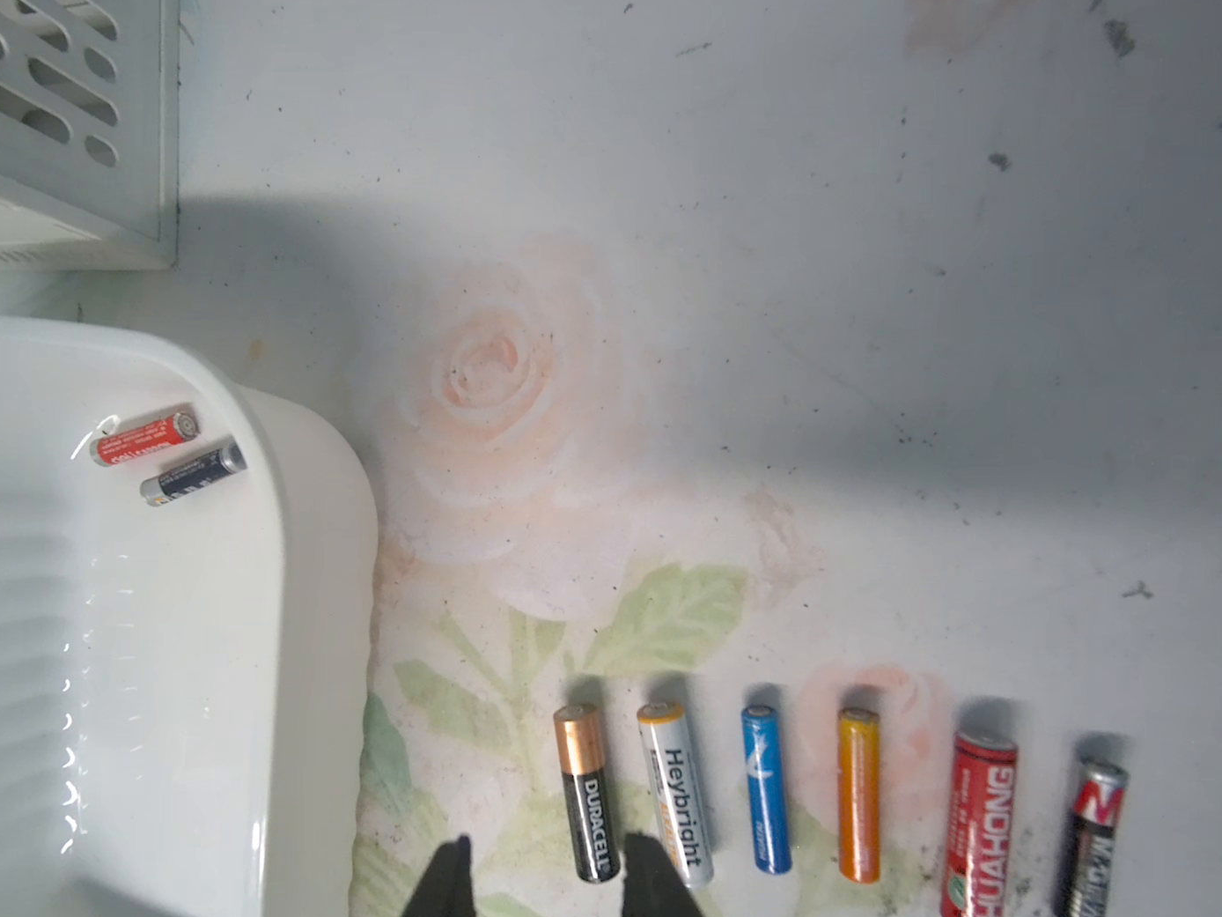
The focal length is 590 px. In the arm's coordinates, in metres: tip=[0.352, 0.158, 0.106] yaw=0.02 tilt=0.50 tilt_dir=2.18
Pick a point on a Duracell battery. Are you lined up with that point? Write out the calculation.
Duracell battery: pixel (580, 745)
Going straight down, the gripper lands at: (619, 677)
Offset right in the picture ≈ -0.010 m
Offset up in the picture ≈ -0.017 m
Picture right, in the arm's axes = (cos(yaw), sin(yaw)) = (cos(0.02), sin(0.02)) = (1.000, 0.020)
Picture up, in the arm's axes = (-sin(yaw), cos(yaw)) = (-0.020, 1.000)
Move = offset right · picture right + offset up · picture up = -0.010 · (1.000, 0.020) + (-0.017) · (-0.020, 1.000) = (-0.010, -0.017) m
New position = tip + move = (0.352, 0.158) + (-0.010, -0.017) = (0.342, 0.141) m
Distance to move = √((-0.010)² + (-0.017)²) = 0.01972 m
Lined up (within 0.02 m)? 0.01972 < 0.02, so yes
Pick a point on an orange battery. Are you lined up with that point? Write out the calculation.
Orange battery: pixel (856, 728)
Going straight down, the gripper lands at: (619, 677)
Offset right in the picture ≈ 0.065 m
Offset up in the picture ≈ -0.005 m
Picture right, in the arm's axes = (cos(yaw), sin(yaw)) = (cos(0.02), sin(0.02)) = (1.000, 0.020)
Picture up, in the arm's axes = (-sin(yaw), cos(yaw)) = (-0.020, 1.000)
Move = offset right · picture right + offset up · picture up = 0.065 · (1.000, 0.020) + (-0.005) · (-0.020, 1.000) = (0.065, -0.004) m
New position = tip + move = (0.352, 0.158) + (0.065, -0.004) = (0.417, 0.154) m
Distance to move = √(0.065² + (-0.004)²) = 0.065 m
Lined up (within 0.02 m)? 0.065 ≥ 0.02, so no
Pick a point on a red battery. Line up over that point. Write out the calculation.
Red battery: pixel (169, 430)
Going straight down, the gripper lands at: (619, 677)
Offset right in the picture ≈ -0.163 m
Offset up in the picture ≈ 0.072 m
Picture right, in the arm's axes = (cos(yaw), sin(yaw)) = (cos(0.02), sin(0.02)) = (1.000, 0.020)
Picture up, in the arm's axes = (-sin(yaw), cos(yaw)) = (-0.020, 1.000)
Move = offset right · picture right + offset up · picture up = -0.163 · (1.000, 0.020) + 0.072 · (-0.020, 1.000) = (-0.164, 0.069) m
New position = tip + move = (0.352, 0.158) + (-0.164, 0.069) = (0.188, 0.227) m
Distance to move = √((-0.164)² + 0.069²) = 0.178 m
Lined up already (within 0.02 m)? 0.178 ≥ 0.02, so no
